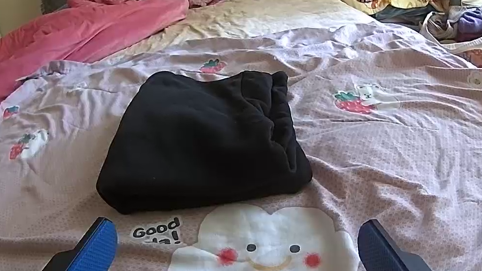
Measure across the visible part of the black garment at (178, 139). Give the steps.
True size ≈ 18.0 cm
Edges: (110, 145), (295, 130)
Size in pixels = √((295 - 110)² + (145 - 130)²) = 186 px
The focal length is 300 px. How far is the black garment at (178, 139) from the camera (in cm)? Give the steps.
Depth = focal length · true size / size in pixels = 300 · 18.0 / 186 = 29.0 cm
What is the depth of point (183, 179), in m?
0.252
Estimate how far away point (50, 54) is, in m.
0.853
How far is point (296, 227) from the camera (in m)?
0.234
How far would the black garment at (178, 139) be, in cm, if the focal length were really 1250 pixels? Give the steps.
Depth = focal length · true size / size in pixels = 1250 · 18.0 / 186 = 121.0 cm
